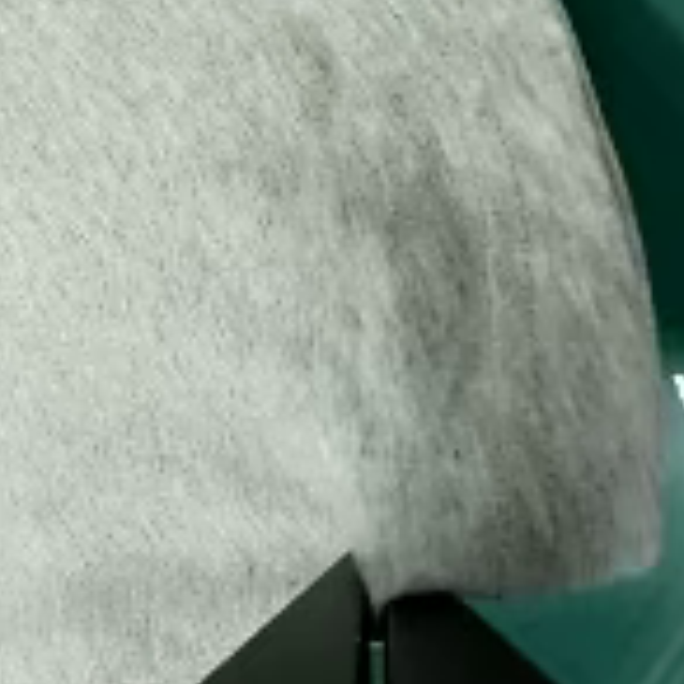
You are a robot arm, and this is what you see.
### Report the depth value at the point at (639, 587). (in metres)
The depth is 0.205 metres.

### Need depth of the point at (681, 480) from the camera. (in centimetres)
I'd say 19.2 centimetres.

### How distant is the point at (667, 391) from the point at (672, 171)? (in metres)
Close to 0.038 metres.

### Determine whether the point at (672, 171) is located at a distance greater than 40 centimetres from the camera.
no

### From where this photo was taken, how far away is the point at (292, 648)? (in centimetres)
I'd say 12.5 centimetres.

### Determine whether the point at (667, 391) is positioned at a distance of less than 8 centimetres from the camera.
no

